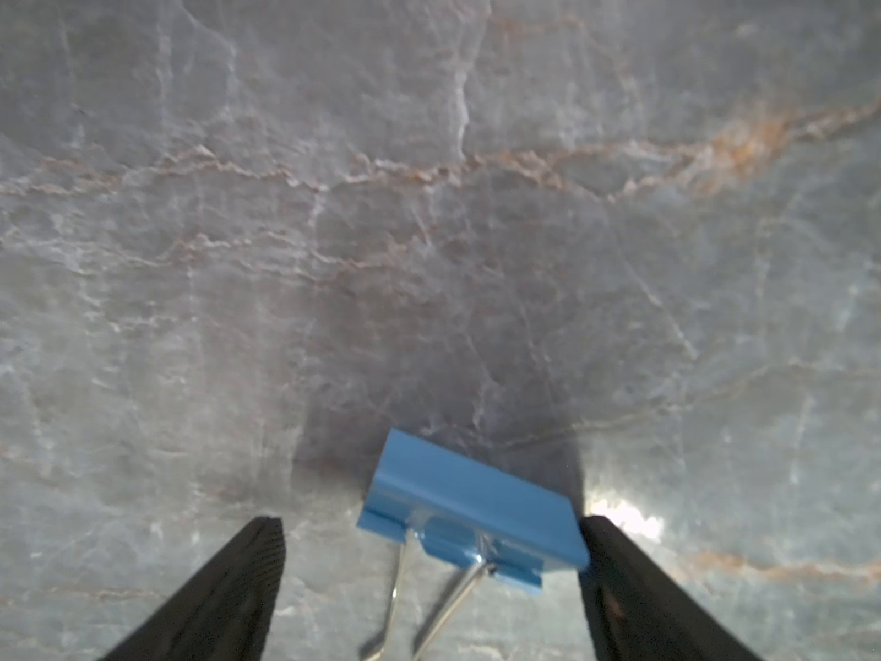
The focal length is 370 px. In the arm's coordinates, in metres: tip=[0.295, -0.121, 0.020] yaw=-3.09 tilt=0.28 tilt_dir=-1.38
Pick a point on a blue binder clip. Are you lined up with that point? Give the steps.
Blue binder clip: at (482, 519)
Where the gripper would land: (421, 535)
Gap right in the image ≈ 0.014 m
Gap up in the image ≈ 0.011 m
Image right, in the arm's axes = (cos(yaw), sin(yaw)) = (cos(-3.09), sin(-3.09)) = (-0.999, -0.052)
Image up, in the arm's axes = (-sin(yaw), cos(yaw)) = (0.052, -0.999)
Move = gap right × image right + gap up × image up = 0.014 × (-0.999, -0.052) + 0.011 × (0.052, -0.999) = (-0.013, -0.012) m
New position = tip + move = (0.295, -0.121) + (-0.013, -0.012) = (0.282, -0.133) m
Length of the move = √((-0.013)² + (-0.012)²) = 0.018 m
Lined up (within 0.02 m)? 0.018 < 0.02, so yes
